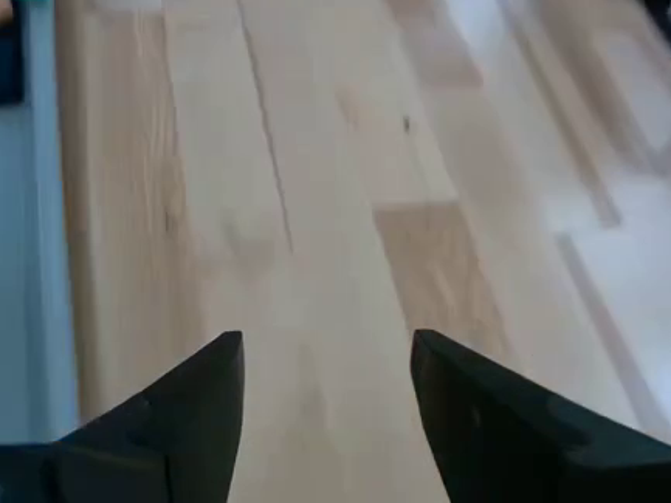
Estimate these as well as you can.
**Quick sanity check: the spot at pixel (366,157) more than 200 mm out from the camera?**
yes

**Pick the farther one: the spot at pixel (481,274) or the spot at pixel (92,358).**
the spot at pixel (481,274)

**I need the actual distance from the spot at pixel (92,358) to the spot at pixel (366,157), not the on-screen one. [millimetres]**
162 mm

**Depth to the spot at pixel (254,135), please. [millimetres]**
256 mm

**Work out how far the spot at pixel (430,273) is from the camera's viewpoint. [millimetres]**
240 mm

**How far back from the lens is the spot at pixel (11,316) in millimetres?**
190 mm

